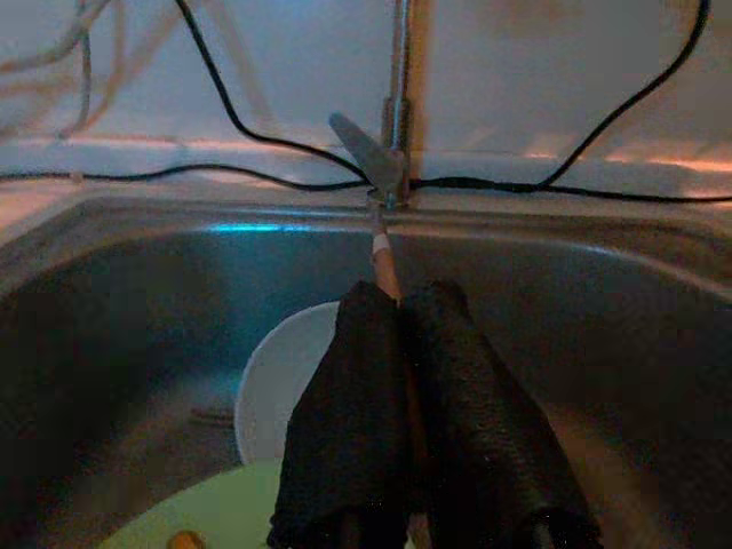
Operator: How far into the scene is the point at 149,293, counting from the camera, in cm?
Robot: 37.3 cm
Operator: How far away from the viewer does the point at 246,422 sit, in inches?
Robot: 14.5 in
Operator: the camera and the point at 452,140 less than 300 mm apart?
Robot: no
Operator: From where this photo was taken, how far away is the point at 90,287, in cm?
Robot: 34.0 cm
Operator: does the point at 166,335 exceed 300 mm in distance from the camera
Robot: yes
